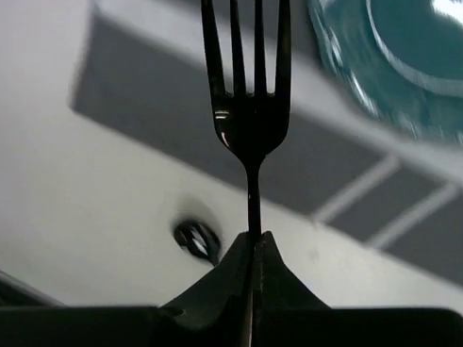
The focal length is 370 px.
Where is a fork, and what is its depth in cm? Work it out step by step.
Position in the image: (250, 122)
Endpoints: (212, 109), (289, 105)
Apparent size = √((289 - 212)² + (109 - 105)²) = 77 px
Real size ≈ 2.6 cm
Distance from the camera = focal length · real size / apparent size = 370 · 2.6 / 77 = 12.5 cm
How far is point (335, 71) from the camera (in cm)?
27.0
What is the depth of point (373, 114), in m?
0.27
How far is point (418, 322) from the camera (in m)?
0.03
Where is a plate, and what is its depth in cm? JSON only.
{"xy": [449, 51], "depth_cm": 25.3}
